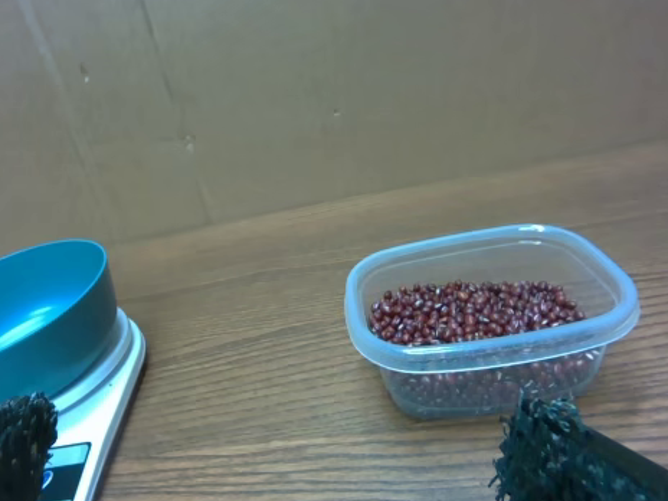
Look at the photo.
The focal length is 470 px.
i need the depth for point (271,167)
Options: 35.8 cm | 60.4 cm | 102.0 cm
60.4 cm
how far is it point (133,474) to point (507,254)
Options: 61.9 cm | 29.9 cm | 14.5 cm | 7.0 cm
29.9 cm
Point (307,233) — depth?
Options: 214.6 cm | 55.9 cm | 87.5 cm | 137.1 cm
55.9 cm
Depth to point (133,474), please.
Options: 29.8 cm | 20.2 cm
29.8 cm
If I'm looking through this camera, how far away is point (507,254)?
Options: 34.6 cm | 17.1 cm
34.6 cm
